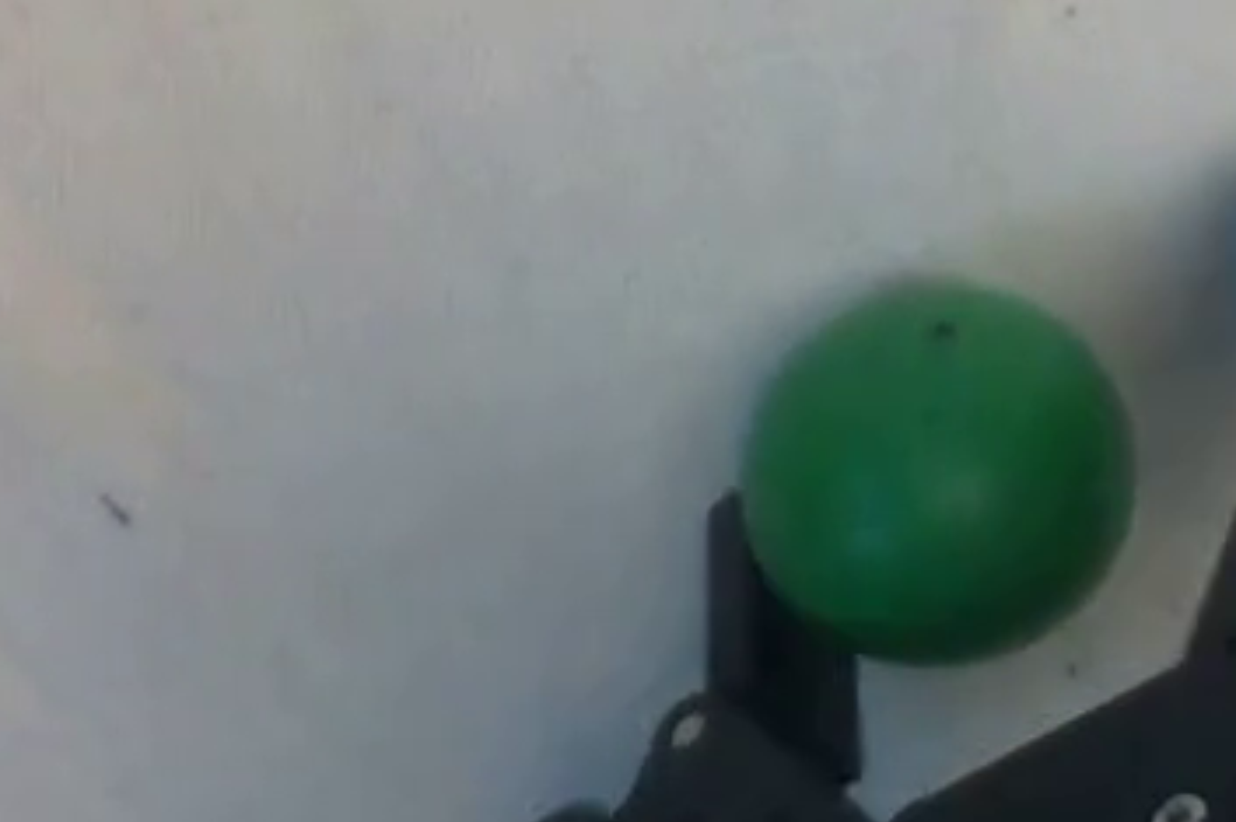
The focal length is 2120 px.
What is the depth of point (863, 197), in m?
0.242
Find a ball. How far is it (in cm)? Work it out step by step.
Pixel: (940, 470)
Endpoints: (820, 631), (1053, 320)
Apparent span = sqrt((1053 - 820)**2 + (631 - 320)**2) = 389 px
True span ~ 4.2 cm
Distance = focal length * true span / apparent span = 2120 * 4.2 / 389 = 22.9 cm
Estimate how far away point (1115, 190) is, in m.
0.244
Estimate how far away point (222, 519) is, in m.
0.262
